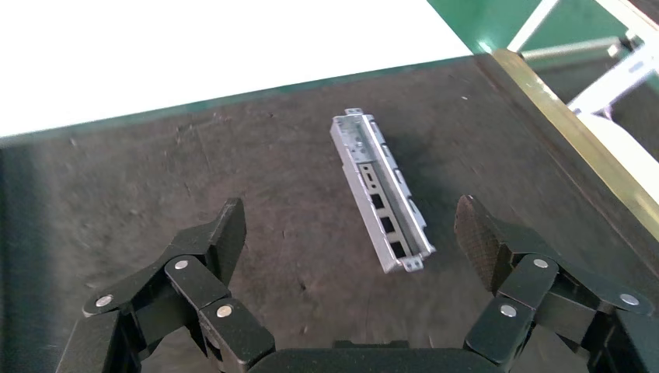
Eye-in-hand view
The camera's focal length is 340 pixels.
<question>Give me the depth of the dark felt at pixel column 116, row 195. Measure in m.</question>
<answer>0.228 m</answer>
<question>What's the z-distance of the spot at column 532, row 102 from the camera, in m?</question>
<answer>0.365 m</answer>
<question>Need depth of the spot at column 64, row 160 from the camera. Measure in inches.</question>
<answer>9.2 in</answer>
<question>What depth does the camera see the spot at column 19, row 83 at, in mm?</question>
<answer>277 mm</answer>
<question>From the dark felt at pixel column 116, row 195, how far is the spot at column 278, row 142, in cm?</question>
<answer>12.2 cm</answer>
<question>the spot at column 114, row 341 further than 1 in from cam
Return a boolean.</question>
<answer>True</answer>
